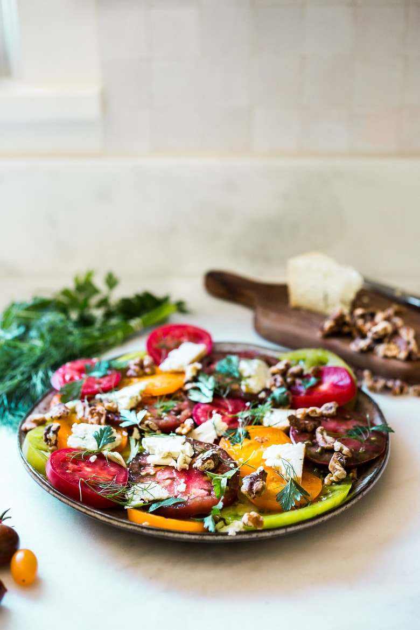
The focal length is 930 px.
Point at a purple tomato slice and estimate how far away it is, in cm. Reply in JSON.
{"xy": [187, 482], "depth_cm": 65.8}
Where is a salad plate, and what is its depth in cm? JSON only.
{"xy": [219, 537], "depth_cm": 61.6}
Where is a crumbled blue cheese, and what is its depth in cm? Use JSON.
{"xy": [88, 437], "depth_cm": 70.2}
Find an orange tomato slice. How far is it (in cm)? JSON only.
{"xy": [163, 522], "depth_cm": 63.0}
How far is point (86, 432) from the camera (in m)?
0.709
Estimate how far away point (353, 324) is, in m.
0.925
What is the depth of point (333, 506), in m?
0.647
